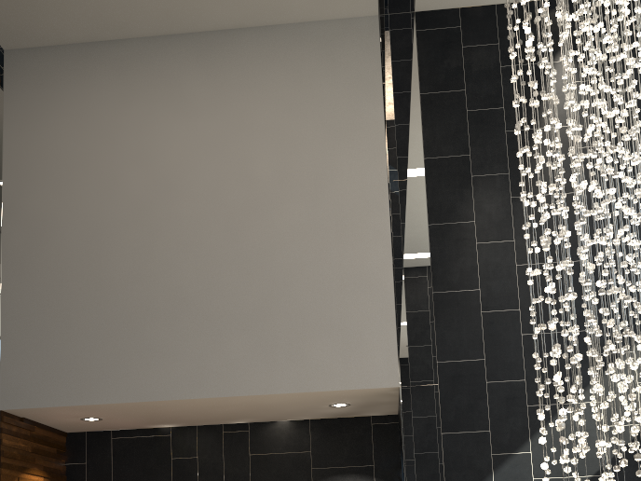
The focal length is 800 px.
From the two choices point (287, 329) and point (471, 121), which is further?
point (471, 121)

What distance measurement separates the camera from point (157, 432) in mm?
7456

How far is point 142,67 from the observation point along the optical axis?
732 cm

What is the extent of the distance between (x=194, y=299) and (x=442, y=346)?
6.60 ft

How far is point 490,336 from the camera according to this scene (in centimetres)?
622

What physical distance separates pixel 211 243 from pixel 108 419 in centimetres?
184

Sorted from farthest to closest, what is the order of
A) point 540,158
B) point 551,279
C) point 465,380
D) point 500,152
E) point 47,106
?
1. point 47,106
2. point 500,152
3. point 465,380
4. point 540,158
5. point 551,279

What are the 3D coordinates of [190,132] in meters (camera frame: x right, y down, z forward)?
(-1.07, -0.85, 7.07)

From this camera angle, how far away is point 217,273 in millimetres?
6599

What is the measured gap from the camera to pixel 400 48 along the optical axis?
7.17m

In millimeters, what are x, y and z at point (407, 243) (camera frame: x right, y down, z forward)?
(692, 34, 6549)

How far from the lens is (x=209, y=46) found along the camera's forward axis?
734 cm

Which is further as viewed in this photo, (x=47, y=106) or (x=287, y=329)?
(x=47, y=106)

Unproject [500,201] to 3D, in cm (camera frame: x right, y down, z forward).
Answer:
(143, -29, 661)

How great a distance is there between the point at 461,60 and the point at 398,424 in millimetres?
3126

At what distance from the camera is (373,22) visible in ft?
23.9

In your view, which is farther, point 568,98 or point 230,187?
point 230,187

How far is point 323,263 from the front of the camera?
6.55 meters

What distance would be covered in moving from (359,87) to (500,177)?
139cm

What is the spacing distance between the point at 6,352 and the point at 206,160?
89.0 inches

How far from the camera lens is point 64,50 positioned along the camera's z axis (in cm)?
745

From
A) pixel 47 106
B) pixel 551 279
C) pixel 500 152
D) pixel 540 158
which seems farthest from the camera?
pixel 47 106

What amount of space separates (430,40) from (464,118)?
74cm
